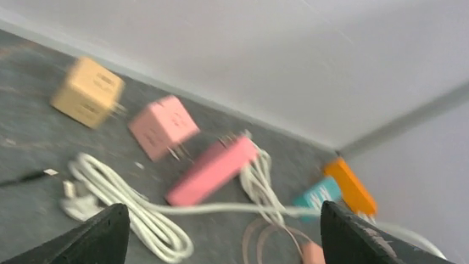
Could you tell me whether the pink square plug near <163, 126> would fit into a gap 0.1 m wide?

yes

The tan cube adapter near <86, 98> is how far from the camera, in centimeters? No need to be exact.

That's 42 cm.

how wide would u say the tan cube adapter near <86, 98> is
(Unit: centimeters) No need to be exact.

Close to 6 cm.

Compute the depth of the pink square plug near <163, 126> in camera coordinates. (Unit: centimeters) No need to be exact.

That's 48 cm.

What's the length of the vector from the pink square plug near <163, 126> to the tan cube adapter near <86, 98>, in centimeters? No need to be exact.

It's about 10 cm.

